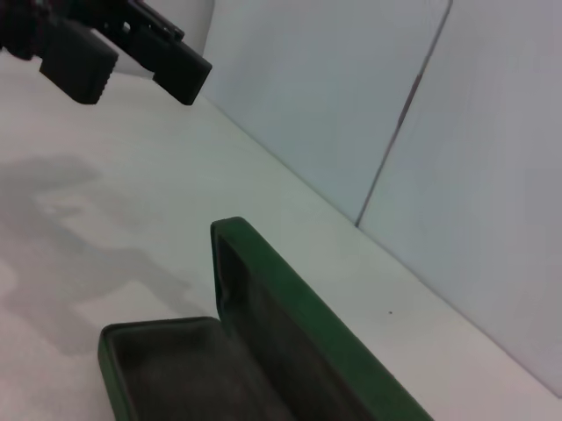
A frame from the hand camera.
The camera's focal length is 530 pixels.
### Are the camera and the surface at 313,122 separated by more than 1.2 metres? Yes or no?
no

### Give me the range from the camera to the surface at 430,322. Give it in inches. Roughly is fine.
Depth: 16 inches.

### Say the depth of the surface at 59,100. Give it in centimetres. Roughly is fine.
Depth: 60 centimetres.

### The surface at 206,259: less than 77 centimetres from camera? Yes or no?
yes

